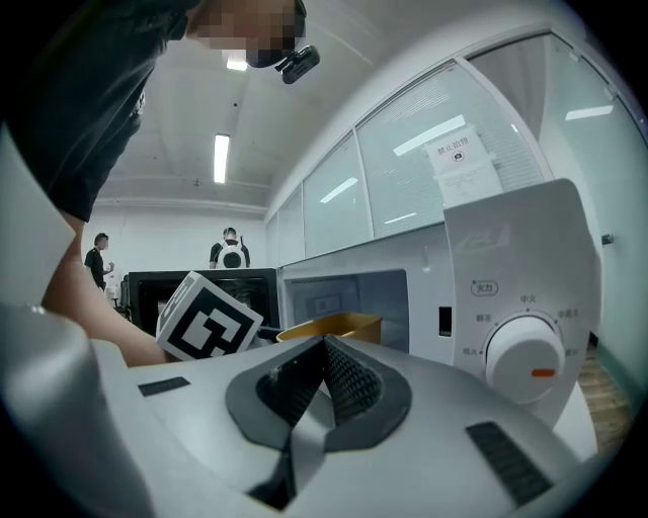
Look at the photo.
point (241, 202) vs point (278, 148), which is further away

point (241, 202)

Which lies at the greater depth: point (201, 284) or point (410, 161)?

point (410, 161)

What is the depth value of point (262, 140)? Report lengths in meters.

2.34

Is point (237, 172) more distant from the camera than 1 m? Write 1 for yes and 0 for no.

1

How far is point (224, 223) from me, looking through this camera? Report lengths in meters.

3.26

Please estimate how far point (224, 223) lies from point (241, 202). Report lengths in meters.

0.65

What's the spatial distance between point (278, 148) and point (237, 172)? Report lengths in meters.

1.23

